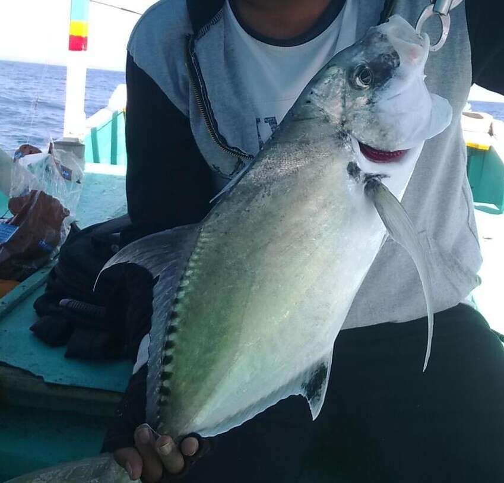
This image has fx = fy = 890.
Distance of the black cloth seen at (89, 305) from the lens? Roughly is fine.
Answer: Approximately 1.35 metres.
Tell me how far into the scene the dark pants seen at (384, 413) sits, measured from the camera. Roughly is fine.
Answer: Approximately 1.09 metres.
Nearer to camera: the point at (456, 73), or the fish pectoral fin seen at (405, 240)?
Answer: The fish pectoral fin seen at (405, 240).
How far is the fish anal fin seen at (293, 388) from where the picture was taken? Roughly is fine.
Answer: Approximately 0.91 metres.
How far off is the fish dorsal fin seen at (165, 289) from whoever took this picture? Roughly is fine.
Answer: Approximately 0.92 metres.
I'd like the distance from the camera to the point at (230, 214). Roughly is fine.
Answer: Approximately 0.89 metres.
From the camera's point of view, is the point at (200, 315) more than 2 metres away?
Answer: No.
